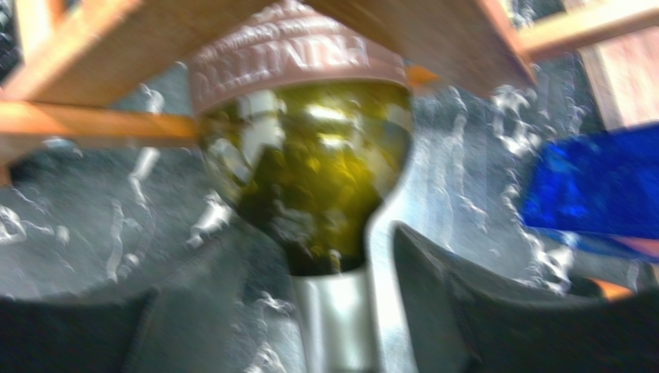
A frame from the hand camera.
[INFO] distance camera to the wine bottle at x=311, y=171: 94 millimetres
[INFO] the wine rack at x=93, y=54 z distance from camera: 71 millimetres
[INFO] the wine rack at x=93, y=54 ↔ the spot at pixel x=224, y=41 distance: 31 millimetres
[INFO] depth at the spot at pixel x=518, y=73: 108 millimetres
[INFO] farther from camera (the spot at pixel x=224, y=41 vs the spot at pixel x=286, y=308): the spot at pixel x=286, y=308
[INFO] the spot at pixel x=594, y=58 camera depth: 220 millimetres
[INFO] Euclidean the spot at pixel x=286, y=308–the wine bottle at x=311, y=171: 125 millimetres
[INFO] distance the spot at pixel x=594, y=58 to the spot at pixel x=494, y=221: 128 millimetres
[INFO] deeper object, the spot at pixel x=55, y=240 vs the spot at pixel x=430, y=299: the spot at pixel x=55, y=240
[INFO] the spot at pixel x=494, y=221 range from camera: 216 millimetres
